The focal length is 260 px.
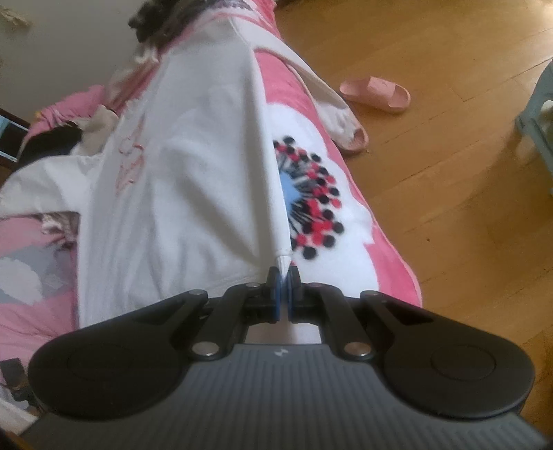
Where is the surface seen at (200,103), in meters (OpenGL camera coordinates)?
(-0.116, 0.162, -0.329)

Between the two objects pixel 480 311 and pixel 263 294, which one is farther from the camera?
pixel 480 311

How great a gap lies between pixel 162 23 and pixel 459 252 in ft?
3.21

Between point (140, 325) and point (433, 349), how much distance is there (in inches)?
3.14

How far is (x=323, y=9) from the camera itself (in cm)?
108.1

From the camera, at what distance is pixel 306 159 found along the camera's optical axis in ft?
0.81

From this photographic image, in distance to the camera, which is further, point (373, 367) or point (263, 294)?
point (263, 294)

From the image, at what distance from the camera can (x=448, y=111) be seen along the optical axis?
63.3 centimetres

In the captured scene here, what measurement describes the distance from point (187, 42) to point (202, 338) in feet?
1.93

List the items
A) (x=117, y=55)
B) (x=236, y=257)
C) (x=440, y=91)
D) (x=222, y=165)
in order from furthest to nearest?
(x=117, y=55)
(x=440, y=91)
(x=222, y=165)
(x=236, y=257)

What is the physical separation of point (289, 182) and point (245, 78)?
168 mm

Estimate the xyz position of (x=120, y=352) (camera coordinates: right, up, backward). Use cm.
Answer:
(-4.0, -3.4, -4.9)

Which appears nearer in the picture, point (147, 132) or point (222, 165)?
point (222, 165)

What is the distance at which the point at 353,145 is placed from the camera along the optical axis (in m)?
0.72

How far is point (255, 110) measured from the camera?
0.853 feet

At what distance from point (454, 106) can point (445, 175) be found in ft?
0.83

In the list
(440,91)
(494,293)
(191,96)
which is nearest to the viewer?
(191,96)

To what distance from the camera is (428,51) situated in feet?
2.32

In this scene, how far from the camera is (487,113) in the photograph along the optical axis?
56.4 cm

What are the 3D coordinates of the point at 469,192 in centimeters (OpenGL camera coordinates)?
(50.2, 7.0, -56.2)

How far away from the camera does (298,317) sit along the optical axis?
9.8 centimetres

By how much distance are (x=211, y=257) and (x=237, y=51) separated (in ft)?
1.02

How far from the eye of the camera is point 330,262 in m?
0.20
